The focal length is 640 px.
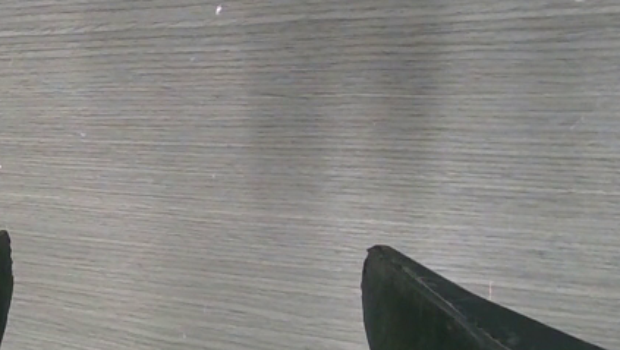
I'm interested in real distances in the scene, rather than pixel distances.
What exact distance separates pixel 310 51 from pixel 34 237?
0.17m

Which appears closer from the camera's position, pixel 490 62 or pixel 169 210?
pixel 490 62

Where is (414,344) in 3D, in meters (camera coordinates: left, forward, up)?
(-0.018, 0.116, -0.030)

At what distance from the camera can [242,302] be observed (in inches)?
11.74

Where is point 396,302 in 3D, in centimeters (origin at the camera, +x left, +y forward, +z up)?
(-1.6, 12.6, -2.4)

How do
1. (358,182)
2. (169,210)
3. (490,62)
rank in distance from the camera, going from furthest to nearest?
(169,210), (358,182), (490,62)

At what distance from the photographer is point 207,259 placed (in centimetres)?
29.8

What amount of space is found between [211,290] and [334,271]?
6.1 cm

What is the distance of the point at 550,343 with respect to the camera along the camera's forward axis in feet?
0.30

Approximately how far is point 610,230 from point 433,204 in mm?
63

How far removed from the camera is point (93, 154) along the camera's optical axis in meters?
0.30

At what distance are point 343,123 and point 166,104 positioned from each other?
0.266ft

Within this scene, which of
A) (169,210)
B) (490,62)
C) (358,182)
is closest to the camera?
(490,62)

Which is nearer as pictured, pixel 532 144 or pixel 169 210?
pixel 532 144

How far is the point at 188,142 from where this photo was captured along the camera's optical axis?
287 mm

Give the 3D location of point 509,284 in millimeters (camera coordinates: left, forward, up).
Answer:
(-78, 271, -44)

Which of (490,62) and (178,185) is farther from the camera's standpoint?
(178,185)

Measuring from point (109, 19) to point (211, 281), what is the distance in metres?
0.13

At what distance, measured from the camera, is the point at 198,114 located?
283 mm

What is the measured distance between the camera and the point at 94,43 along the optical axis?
0.29 meters

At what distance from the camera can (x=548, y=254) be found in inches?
10.44

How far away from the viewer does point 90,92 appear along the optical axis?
0.29 metres

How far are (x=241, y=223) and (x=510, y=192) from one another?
0.11 metres
